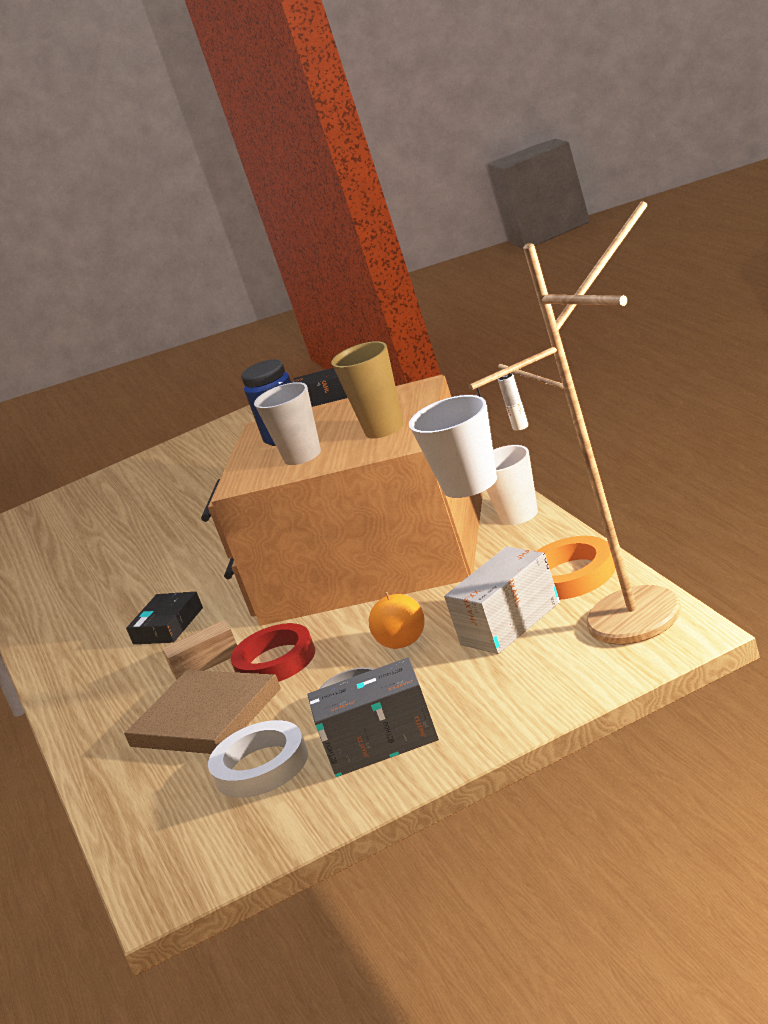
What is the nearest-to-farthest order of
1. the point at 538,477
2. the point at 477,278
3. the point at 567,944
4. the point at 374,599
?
the point at 374,599 < the point at 567,944 < the point at 538,477 < the point at 477,278

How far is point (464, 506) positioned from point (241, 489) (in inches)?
11.68

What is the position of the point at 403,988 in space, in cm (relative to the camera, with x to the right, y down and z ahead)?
(2.8, 68.7, 246.9)

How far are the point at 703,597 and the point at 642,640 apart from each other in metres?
1.267

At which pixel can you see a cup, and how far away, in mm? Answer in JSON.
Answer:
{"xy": [290, 422], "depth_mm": 2179}

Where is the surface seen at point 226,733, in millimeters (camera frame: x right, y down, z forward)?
(-185, 260, 2015)

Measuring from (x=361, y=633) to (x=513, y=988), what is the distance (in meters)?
0.603

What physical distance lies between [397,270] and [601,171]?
155.5 centimetres

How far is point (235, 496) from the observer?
218.2 centimetres

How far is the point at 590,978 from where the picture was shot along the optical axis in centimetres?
236.9

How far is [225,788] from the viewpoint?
191.6cm

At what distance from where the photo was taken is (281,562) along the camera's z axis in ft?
7.281

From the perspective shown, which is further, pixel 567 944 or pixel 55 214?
pixel 55 214

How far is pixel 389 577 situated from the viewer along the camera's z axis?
2.212 m

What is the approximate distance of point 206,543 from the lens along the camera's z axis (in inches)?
100.75

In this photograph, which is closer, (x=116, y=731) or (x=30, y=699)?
(x=116, y=731)

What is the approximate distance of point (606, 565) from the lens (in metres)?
2.086

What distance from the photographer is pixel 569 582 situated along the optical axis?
2.070m
